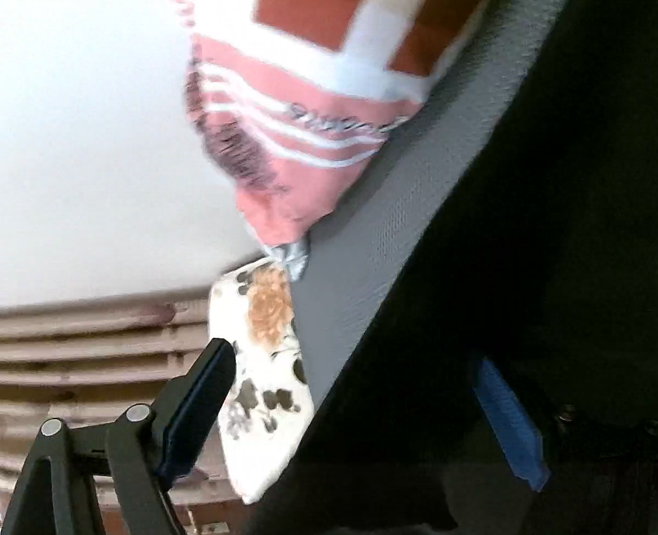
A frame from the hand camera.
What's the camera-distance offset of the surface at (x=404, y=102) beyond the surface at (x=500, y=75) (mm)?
36 mm
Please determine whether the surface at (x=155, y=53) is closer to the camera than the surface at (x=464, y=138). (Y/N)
N
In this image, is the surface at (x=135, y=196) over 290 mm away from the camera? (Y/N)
Y
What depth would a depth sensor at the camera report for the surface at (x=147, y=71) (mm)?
286 mm
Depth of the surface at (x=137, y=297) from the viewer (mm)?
804 mm
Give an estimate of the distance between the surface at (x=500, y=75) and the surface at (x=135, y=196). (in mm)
509 mm
